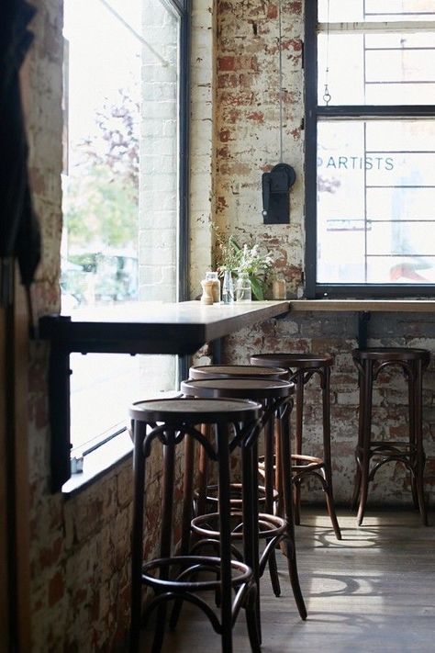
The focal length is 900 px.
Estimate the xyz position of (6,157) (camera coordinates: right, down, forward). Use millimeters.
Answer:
(-492, -394, 2102)

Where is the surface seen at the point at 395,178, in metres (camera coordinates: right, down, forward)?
(1.11, -0.92, 5.62)

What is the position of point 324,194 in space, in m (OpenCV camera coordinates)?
(0.67, -0.83, 5.68)

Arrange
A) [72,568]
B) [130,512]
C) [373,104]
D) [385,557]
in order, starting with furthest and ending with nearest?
[373,104], [385,557], [130,512], [72,568]

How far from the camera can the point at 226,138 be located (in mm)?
5684

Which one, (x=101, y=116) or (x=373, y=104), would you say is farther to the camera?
(x=373, y=104)

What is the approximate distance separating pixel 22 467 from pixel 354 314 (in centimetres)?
362

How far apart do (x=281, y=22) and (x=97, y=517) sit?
379cm

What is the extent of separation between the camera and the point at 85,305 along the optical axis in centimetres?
328

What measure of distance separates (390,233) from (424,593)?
8.15 feet

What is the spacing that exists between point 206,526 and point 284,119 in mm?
2909

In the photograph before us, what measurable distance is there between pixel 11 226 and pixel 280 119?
3789 millimetres

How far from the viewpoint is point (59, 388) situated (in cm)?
252

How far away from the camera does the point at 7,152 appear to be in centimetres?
210

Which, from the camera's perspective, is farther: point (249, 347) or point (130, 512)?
point (249, 347)

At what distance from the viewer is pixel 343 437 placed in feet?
18.3

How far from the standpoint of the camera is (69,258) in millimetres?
3070

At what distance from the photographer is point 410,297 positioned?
559cm

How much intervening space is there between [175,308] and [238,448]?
6.36ft

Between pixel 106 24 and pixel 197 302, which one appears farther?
pixel 197 302

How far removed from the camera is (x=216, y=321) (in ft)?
8.58

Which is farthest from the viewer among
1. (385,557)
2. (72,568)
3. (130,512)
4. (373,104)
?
(373,104)

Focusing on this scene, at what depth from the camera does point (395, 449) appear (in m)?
5.21
